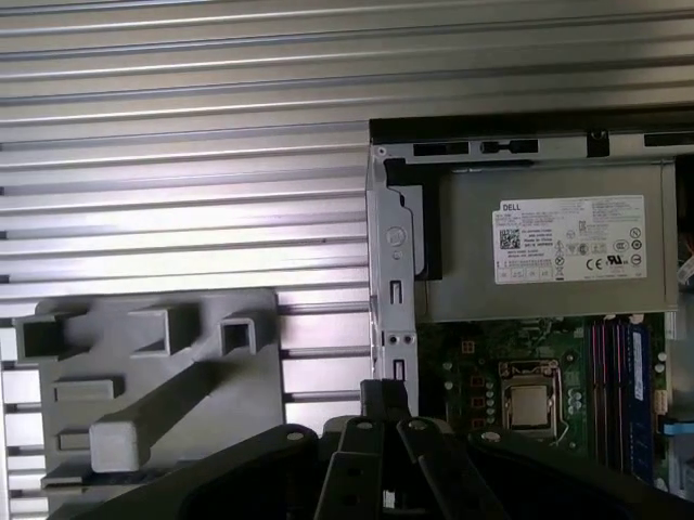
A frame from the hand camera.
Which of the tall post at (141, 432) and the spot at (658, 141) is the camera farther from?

the tall post at (141, 432)

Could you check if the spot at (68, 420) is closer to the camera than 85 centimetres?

yes

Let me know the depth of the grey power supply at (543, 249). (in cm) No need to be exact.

22 centimetres

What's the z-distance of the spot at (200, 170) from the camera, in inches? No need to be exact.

15 inches

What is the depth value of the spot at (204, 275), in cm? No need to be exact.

38 centimetres

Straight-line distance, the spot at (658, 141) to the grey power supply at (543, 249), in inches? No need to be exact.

3 inches

